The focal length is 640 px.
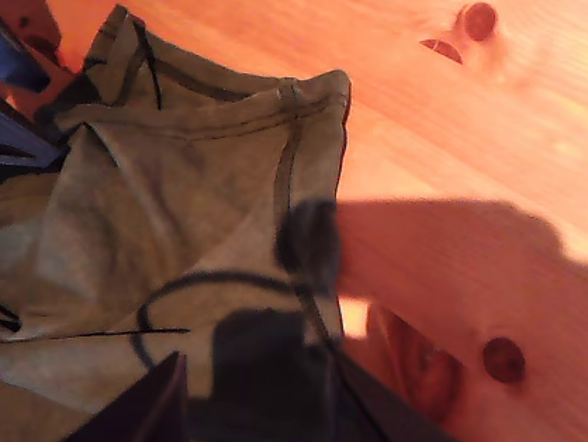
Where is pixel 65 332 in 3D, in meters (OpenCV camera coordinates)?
(-0.090, 0.044, 0.245)

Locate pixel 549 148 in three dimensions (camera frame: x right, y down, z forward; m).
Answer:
(0.092, -0.026, 0.241)

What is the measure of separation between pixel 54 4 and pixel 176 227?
0.495ft

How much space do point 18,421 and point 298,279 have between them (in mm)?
130

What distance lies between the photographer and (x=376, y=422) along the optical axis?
98mm

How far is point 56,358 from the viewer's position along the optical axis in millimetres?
241

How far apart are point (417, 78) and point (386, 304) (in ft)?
0.30

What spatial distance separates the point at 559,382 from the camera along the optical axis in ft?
0.72

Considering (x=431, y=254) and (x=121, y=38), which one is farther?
(x=121, y=38)

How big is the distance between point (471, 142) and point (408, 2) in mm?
67

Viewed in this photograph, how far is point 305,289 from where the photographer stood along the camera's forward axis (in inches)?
9.13

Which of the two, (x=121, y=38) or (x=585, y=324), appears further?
(x=121, y=38)

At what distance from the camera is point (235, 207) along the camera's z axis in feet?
0.82

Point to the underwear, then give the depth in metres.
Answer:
(113, 263), 0.251 metres

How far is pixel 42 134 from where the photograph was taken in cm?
24.0

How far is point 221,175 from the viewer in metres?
0.26

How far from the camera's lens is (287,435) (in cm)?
22.5

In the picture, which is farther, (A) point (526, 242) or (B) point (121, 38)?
(B) point (121, 38)
